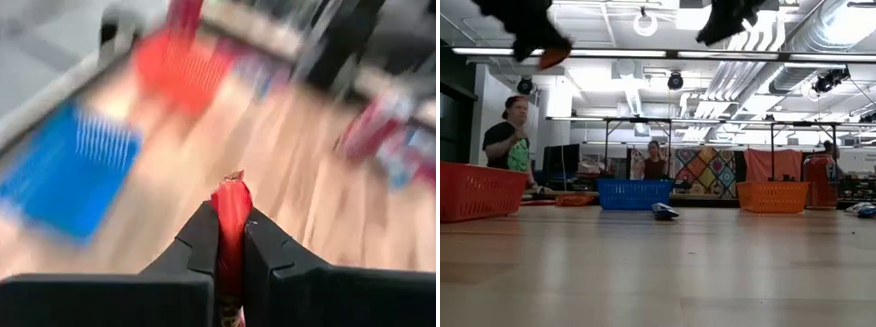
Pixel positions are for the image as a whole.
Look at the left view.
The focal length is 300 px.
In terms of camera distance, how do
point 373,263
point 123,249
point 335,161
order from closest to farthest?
point 123,249
point 373,263
point 335,161

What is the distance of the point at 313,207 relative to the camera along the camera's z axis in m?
0.480

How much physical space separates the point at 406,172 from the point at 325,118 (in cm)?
18.1

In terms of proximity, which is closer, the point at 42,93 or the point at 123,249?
the point at 123,249

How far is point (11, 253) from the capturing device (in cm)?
30.8

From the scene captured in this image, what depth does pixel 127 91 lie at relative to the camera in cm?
51.7

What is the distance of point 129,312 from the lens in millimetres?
35

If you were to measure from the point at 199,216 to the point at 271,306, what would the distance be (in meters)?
0.037

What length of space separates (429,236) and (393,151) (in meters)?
0.175

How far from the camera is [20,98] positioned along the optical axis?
59.44 inches

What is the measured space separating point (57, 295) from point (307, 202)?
47.9cm

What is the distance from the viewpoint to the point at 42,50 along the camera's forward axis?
1.786 meters

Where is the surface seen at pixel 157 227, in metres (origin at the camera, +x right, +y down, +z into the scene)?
(-0.080, 0.084, 0.380)

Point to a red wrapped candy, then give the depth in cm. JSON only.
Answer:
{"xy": [231, 213], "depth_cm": 8.9}

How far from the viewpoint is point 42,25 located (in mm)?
1927

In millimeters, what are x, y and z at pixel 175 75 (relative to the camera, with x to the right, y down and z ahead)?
(-86, -173, 577)

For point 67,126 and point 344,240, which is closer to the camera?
point 67,126

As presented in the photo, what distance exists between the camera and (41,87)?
159.6 cm
